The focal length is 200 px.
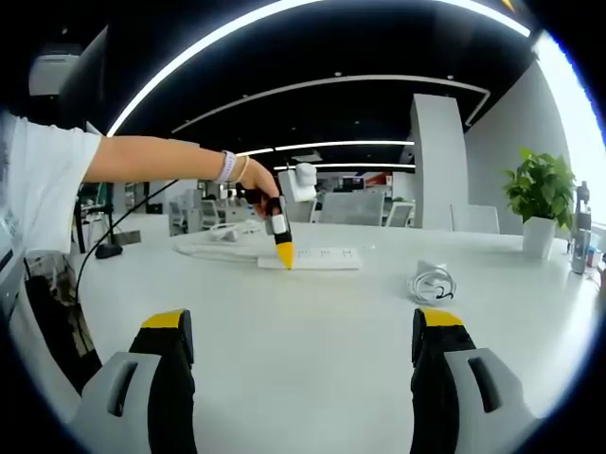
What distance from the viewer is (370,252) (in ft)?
1.657

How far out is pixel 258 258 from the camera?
401 millimetres

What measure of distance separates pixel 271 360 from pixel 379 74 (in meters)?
2.899

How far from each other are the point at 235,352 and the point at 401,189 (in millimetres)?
4909

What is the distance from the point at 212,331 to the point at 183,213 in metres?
4.202

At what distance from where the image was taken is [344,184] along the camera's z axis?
4.789m

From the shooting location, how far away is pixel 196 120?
3.147 meters

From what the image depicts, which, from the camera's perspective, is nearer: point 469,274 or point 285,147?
point 469,274

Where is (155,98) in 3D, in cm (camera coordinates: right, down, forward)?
(-244.6, -214.2, 216.4)

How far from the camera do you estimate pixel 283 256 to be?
34.8 cm

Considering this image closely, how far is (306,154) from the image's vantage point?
4.946 m

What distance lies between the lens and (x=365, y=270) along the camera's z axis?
0.371 metres

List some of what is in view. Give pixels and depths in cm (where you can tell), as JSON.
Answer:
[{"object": "black cable", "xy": [111, 228]}, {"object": "desk", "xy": [303, 322], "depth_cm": 20.4}, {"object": "green plant", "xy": [540, 194]}, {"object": "power strip", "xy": [312, 257], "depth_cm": 37.6}]

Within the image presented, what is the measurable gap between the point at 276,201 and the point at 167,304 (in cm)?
24.6

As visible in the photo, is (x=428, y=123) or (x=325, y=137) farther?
(x=325, y=137)

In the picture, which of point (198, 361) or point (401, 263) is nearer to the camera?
point (198, 361)

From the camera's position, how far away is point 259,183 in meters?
0.350

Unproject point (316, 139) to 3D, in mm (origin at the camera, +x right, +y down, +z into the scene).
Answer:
(352, -2039, 4390)
